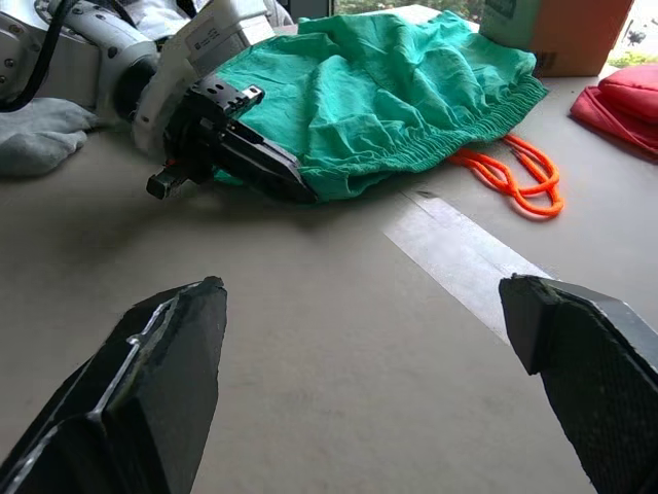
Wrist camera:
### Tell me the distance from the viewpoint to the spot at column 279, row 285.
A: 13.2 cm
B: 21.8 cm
B: 21.8 cm

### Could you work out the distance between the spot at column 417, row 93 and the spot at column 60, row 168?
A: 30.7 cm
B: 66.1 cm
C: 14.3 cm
A: 30.7 cm

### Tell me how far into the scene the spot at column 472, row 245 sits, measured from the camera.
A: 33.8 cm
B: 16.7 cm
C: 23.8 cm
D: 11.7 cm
C: 23.8 cm

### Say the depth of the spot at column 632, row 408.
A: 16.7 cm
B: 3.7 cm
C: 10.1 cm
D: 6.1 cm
D: 6.1 cm

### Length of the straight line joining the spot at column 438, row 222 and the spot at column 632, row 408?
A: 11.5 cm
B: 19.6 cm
B: 19.6 cm

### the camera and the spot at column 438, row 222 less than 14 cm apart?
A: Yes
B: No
B: No

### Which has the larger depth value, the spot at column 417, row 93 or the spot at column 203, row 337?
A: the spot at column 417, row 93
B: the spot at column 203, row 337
A: the spot at column 417, row 93

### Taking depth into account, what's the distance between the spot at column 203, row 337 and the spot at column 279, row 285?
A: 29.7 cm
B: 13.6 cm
B: 13.6 cm

